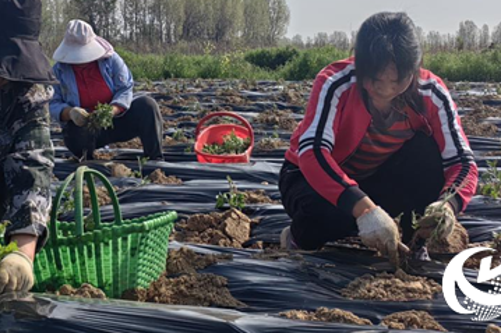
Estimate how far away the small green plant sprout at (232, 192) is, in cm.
389.5
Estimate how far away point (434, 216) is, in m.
2.774
